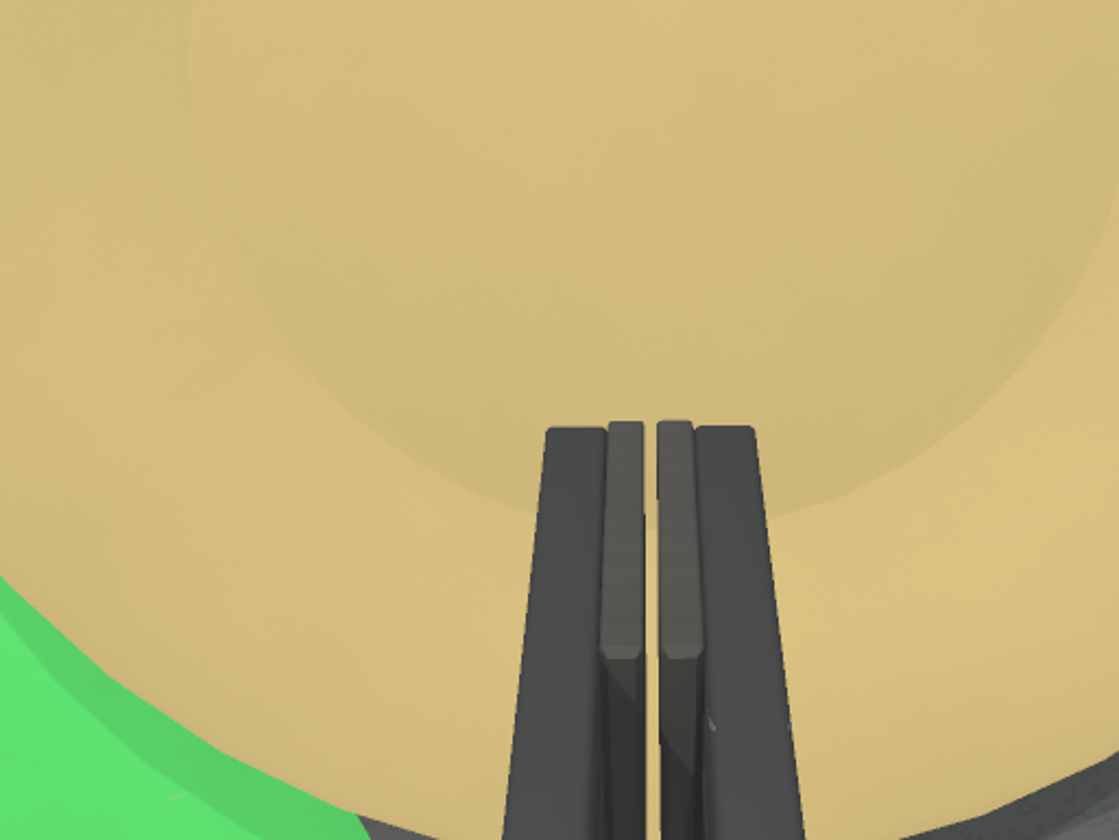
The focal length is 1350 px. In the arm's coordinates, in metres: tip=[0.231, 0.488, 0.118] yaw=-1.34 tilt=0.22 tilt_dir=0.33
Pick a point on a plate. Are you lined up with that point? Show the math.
Plate: at (651, 201)
Where the gripper would land: (666, 166)
Error right in the picture ≈ -0.002 m
Error up in the picture ≈ -0.006 m
Picture right, in the arm's axes = (cos(yaw), sin(yaw)) = (cos(-1.34), sin(-1.34)) = (0.229, -0.973)
Picture up, in the arm's axes = (-sin(yaw), cos(yaw)) = (0.973, 0.229)
Move = error right × picture right + error up × picture up = -0.002 × (0.229, -0.973) + (-0.006) × (0.973, 0.229) = (-0.006, 0.001) m
Goal = tip + move = (0.231, 0.488) + (-0.006, 0.001) = (0.225, 0.489) m
Distance to move = √((-0.006)² + 0.001²) = 0.006 m
Lined up (within 0.02 m)? 0.006 < 0.02, so yes
